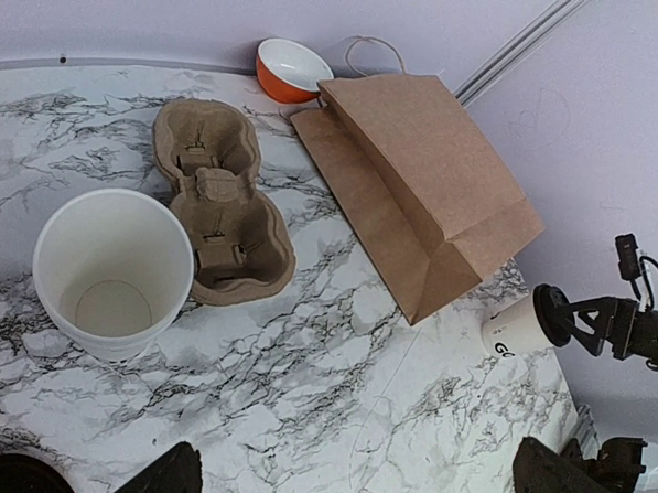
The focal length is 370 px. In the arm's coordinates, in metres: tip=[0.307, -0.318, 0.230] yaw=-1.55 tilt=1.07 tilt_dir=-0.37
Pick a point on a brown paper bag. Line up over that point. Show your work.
Brown paper bag: at (435, 206)
Where the gripper would land: (198, 457)
Offset right in the picture ≈ 0.181 m
Offset up in the picture ≈ 0.248 m
Picture right, in the arm's axes = (cos(yaw), sin(yaw)) = (cos(-1.55), sin(-1.55)) = (0.021, -1.000)
Picture up, in the arm's axes = (-sin(yaw), cos(yaw)) = (1.000, 0.021)
Move = offset right × picture right + offset up × picture up = 0.181 × (0.021, -1.000) + 0.248 × (1.000, 0.021) = (0.252, -0.176) m
Goal = tip + move = (0.307, -0.318) + (0.252, -0.176) = (0.559, -0.494) m
Length of the move = √(0.252² + (-0.176)²) = 0.307 m
Already lined up (within 0.02 m)? 0.307 ≥ 0.02, so no
